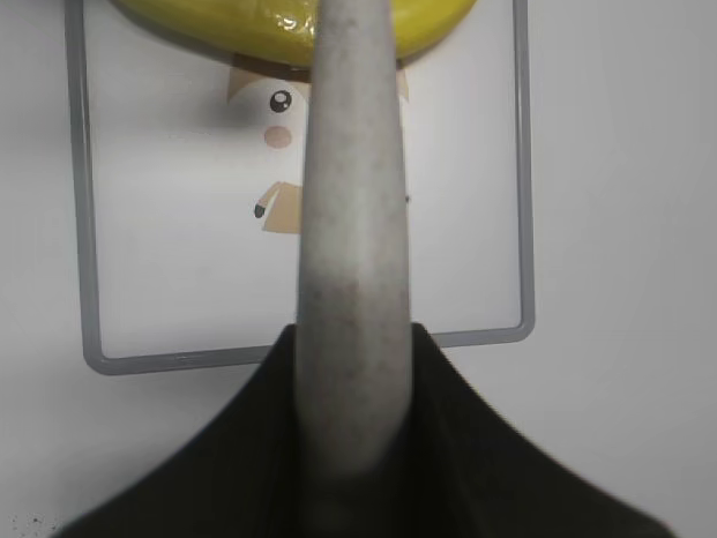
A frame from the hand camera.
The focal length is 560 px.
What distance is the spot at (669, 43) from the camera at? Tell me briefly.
0.307 m from the camera.

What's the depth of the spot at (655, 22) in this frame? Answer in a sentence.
The depth is 0.305 m.

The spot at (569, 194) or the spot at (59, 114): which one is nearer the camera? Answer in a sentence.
I'd say the spot at (59, 114).

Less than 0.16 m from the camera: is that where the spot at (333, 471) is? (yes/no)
Yes

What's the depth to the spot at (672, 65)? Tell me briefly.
Around 0.308 m.

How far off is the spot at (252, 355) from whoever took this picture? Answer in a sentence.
Its depth is about 0.280 m.

